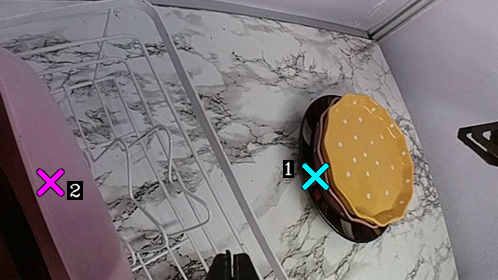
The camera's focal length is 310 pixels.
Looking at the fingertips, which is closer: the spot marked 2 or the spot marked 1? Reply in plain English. From the fingertips, the nearer of the spot marked 2 and the spot marked 1 is the spot marked 2.
